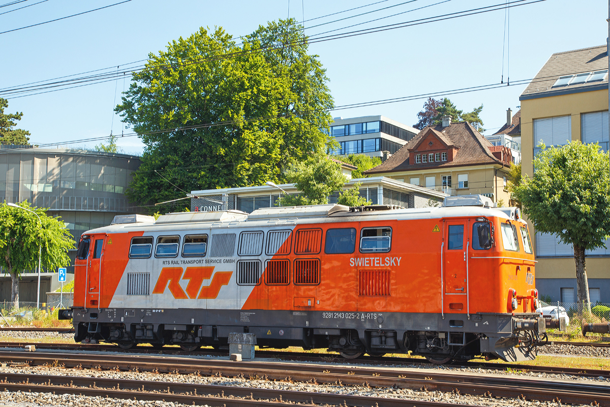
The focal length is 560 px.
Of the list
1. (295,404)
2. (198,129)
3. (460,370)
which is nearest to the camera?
(295,404)

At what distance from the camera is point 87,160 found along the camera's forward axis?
50812 mm

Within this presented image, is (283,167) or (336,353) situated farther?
(283,167)

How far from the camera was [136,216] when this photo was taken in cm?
1955

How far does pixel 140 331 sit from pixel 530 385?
12295mm

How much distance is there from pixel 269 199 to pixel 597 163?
2212 centimetres

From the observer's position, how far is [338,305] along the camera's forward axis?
15391 millimetres

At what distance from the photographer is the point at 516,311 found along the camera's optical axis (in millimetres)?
13969

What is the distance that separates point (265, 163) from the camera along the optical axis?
46.4 m

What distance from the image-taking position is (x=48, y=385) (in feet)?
39.8

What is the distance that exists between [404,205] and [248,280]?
25.9m

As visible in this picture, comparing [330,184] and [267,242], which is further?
[330,184]

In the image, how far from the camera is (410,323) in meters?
14.5

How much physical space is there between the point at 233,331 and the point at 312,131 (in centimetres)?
3438

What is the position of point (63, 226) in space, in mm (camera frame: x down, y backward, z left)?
(1717, -41688, 17905)

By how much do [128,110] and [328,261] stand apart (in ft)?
118

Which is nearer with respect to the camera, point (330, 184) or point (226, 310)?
point (226, 310)

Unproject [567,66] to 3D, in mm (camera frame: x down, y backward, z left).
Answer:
(-9605, -39375, -18408)

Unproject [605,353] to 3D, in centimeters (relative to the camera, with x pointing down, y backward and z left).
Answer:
(455, -1700, -909)

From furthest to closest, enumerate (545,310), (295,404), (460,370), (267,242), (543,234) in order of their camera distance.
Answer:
(543,234), (545,310), (267,242), (460,370), (295,404)

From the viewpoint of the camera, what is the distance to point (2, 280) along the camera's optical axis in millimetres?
47562

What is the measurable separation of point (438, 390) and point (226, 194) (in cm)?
3205

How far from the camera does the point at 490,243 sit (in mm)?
13766
